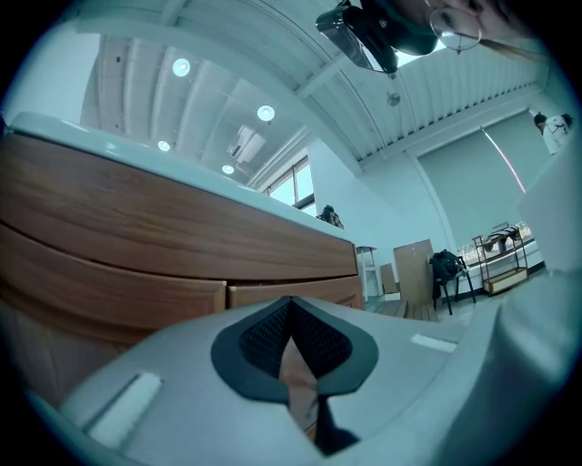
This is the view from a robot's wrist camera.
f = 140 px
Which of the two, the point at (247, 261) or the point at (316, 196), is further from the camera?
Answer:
the point at (316, 196)
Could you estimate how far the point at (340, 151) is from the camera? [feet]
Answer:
7 feet
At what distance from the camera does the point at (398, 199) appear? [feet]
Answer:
7 feet
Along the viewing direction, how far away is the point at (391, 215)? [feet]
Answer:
7 feet
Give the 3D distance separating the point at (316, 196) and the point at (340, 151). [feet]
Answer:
5 feet
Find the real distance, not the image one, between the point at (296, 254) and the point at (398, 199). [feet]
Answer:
9 feet
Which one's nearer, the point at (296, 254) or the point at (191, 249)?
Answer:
the point at (191, 249)
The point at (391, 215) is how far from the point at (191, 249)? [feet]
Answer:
9 feet
